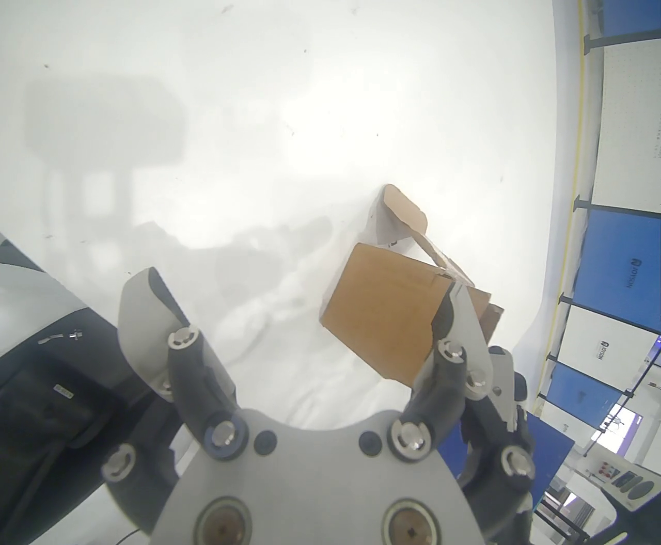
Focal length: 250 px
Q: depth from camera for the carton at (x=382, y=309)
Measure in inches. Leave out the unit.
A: 7.5
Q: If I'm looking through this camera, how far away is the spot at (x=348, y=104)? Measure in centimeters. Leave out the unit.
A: 17.9
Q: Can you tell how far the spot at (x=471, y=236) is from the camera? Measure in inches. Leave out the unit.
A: 12.9
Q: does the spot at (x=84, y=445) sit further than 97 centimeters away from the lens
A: No.
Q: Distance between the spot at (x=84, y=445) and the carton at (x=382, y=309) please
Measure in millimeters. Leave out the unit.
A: 738
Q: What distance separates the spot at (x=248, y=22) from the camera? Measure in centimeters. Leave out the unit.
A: 13.2
